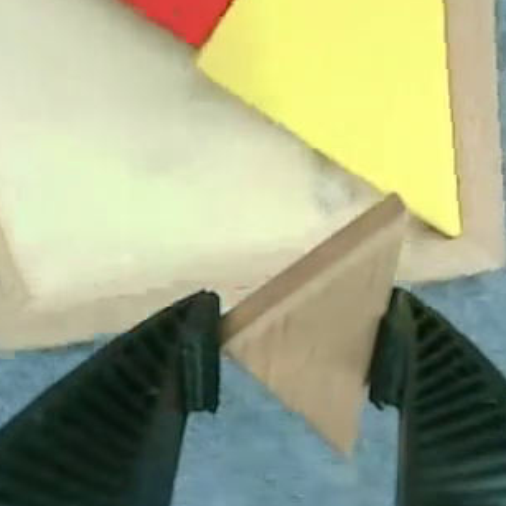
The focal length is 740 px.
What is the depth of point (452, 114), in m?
0.149
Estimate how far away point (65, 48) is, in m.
0.150
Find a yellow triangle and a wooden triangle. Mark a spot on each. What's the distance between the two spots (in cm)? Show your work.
Yellow triangle: at (330, 38), depth ≈ 14.2 cm
Wooden triangle: at (302, 332), depth ≈ 11.7 cm
Offset in the image plane ≈ 5.1 cm
Depth offset = 14.2 − 11.7 = 2.5 cm
Distance = √(offset in the image plane² + depth offset²) = √(5.1² + 2.5²) = 5.7 cm
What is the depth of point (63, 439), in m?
0.090
